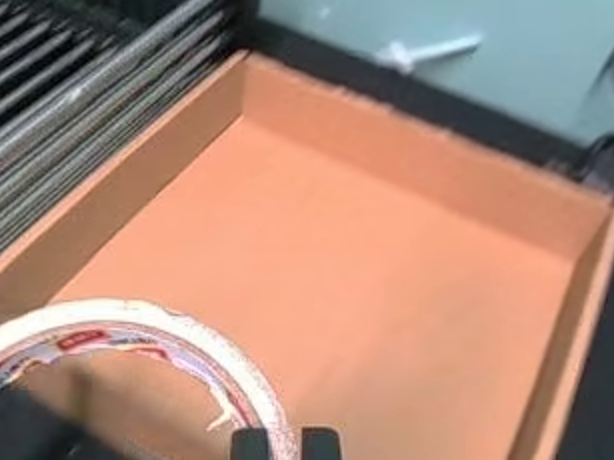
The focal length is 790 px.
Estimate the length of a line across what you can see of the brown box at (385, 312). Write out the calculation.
True size: about 20.1 cm
Edge pixels: (102, 168), (569, 407)
Size in the image = sqrt((569 - 102)^2 + (407 - 168)^2) = 525 px
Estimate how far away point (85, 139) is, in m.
0.322
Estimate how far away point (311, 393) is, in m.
0.307
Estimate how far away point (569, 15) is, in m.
0.427
